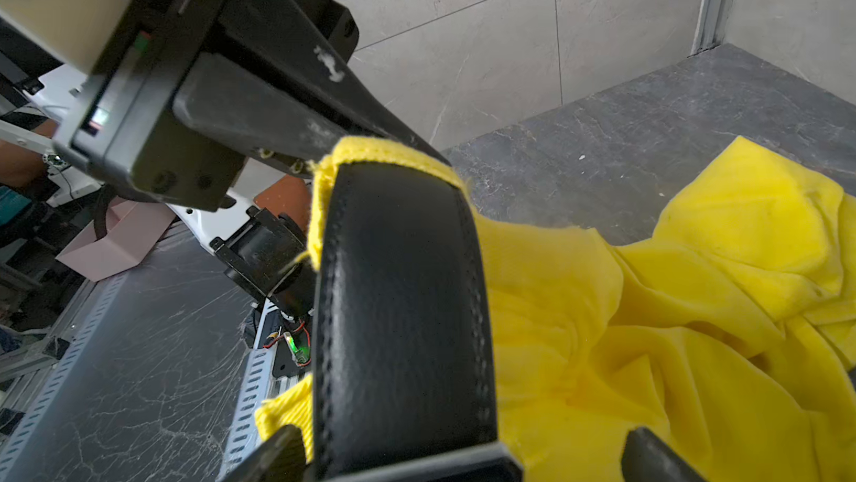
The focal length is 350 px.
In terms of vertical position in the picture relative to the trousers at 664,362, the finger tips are further down.
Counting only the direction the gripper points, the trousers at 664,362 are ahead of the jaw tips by 0.131 metres.
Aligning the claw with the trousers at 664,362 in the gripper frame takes 0.140 metres right and 0.100 metres down.
